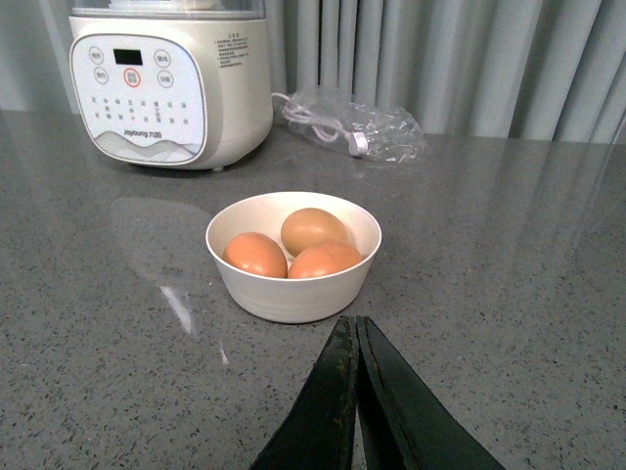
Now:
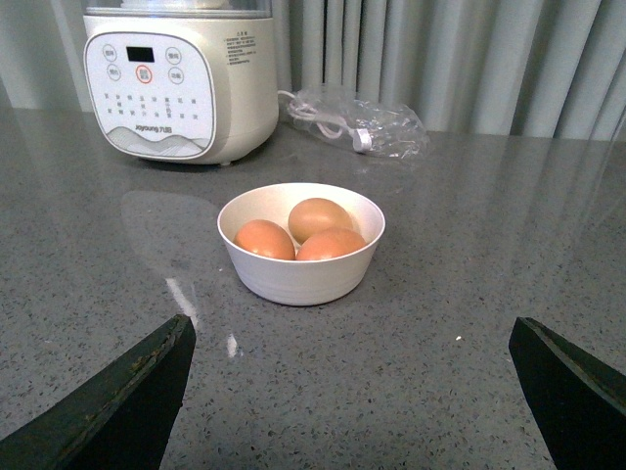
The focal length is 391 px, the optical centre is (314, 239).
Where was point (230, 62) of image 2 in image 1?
[221, 65]
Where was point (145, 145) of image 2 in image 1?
[134, 150]
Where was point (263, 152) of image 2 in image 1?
[257, 156]
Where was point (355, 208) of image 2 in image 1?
[351, 218]
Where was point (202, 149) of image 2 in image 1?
[193, 154]
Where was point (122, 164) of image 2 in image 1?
[111, 169]
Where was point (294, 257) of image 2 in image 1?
[286, 272]
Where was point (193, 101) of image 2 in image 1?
[183, 105]
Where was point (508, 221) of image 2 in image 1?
[508, 230]
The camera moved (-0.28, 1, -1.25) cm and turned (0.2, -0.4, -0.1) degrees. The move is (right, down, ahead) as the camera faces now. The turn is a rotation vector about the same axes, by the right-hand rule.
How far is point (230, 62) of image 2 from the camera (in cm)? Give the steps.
In image 1: (221, 65)
Lens distortion: small
With the camera's turn undone = (221, 65) rotated by (-0.2, 0.4, 0.1) degrees = (224, 67)
Shift in x = 224 - 230 = -6 px, too small to triangulate
Depth by eye ≈ 41.8 cm
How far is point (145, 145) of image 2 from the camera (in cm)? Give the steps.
In image 1: (134, 150)
Lens distortion: small
With the camera's turn undone = (134, 150) rotated by (-0.2, 0.4, 0.1) degrees = (138, 151)
Shift in x = 138 - 145 = -7 px, too small to triangulate
Depth by eye ≈ 44.9 cm
